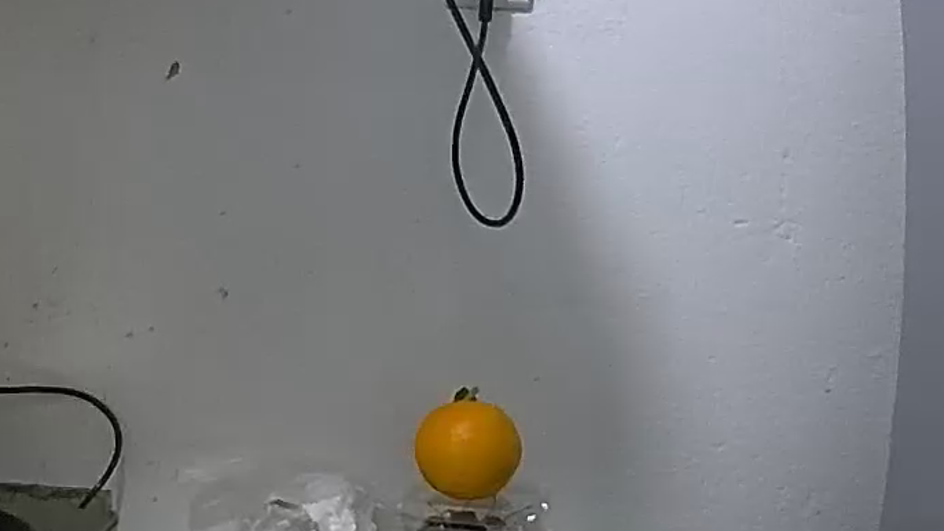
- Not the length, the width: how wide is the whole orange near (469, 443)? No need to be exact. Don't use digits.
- Nine centimetres
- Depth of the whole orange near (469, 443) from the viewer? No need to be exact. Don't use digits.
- Seventy-two centimetres
